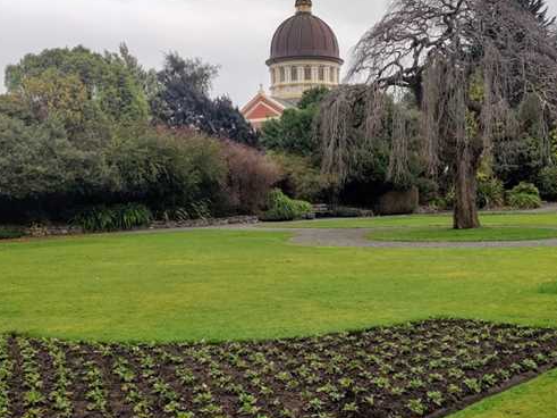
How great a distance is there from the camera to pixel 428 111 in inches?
719

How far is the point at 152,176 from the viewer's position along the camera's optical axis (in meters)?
26.8

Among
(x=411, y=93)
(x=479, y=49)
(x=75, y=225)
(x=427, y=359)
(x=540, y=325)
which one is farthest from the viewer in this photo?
(x=75, y=225)

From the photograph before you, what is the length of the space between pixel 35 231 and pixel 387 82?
567 inches

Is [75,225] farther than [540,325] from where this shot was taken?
Yes

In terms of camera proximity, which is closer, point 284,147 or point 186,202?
point 186,202

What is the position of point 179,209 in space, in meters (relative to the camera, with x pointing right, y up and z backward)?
(-4.53, -0.04, -30.20)

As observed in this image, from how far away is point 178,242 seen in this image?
65.4ft

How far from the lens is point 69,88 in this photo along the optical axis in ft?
164

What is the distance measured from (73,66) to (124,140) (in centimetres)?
3333

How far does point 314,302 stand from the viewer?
869cm

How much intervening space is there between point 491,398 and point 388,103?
52.6 feet

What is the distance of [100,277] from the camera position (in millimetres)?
11970

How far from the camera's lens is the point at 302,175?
119 ft

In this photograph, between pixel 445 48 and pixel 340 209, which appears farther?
pixel 340 209

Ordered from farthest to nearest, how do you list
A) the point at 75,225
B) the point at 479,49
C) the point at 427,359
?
1. the point at 75,225
2. the point at 479,49
3. the point at 427,359

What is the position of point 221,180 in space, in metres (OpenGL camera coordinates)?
(-2.66, 1.36, -30.87)

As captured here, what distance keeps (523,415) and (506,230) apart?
54.2 ft

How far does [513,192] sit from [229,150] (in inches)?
782

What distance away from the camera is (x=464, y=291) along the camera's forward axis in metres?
9.26

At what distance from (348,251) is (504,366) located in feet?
32.6

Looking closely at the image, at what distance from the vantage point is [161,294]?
9812 mm

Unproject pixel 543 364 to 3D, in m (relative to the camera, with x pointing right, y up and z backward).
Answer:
(2.35, -1.37, -5.55)
